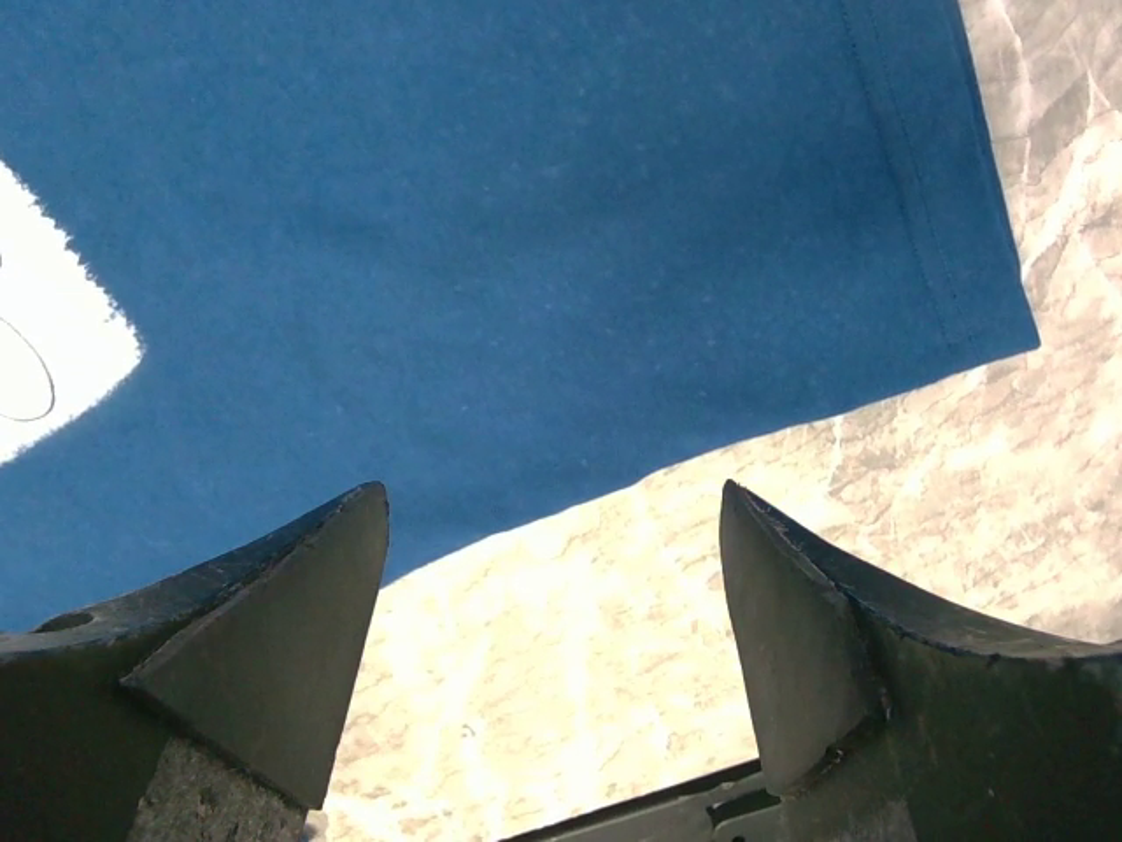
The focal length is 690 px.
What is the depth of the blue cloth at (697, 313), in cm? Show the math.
Real size ≈ 29.9 cm
Opposite edges: (127, 313), (1029, 313)
Size in the image = 1029 − 127 = 902 px
Depth = focal length × real size ÷ size in the image = 690 × 29.9 ÷ 902 = 22.9 cm
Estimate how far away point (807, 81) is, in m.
0.20
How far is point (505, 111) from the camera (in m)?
0.20
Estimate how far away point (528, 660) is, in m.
0.29
